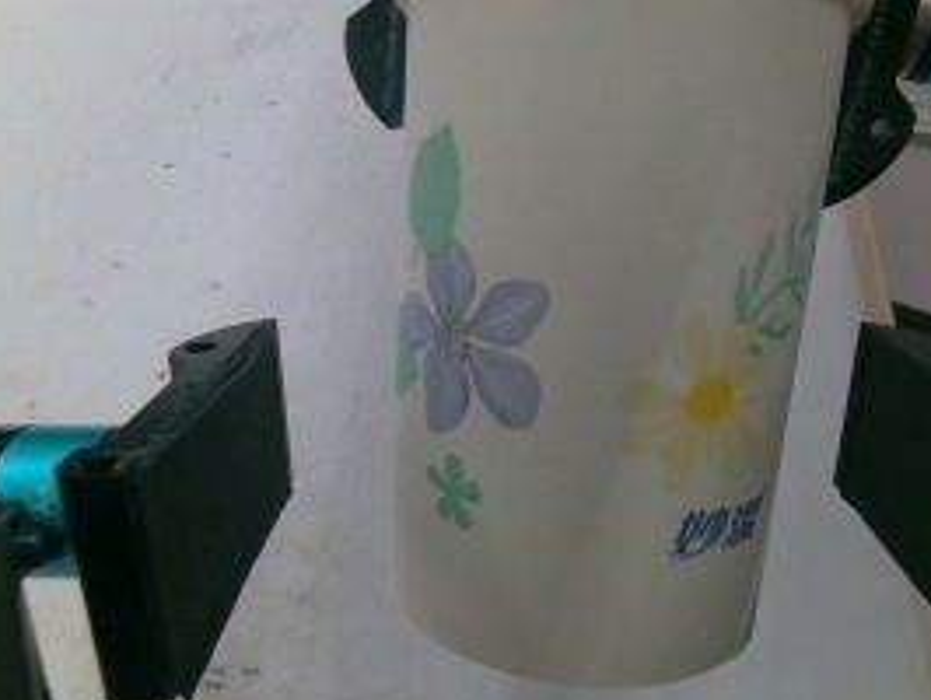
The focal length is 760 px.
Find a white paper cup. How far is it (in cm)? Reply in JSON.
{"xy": [628, 57], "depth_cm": 7.5}
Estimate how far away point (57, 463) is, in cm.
7.7
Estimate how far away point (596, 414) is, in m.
0.084
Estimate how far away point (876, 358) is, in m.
0.097
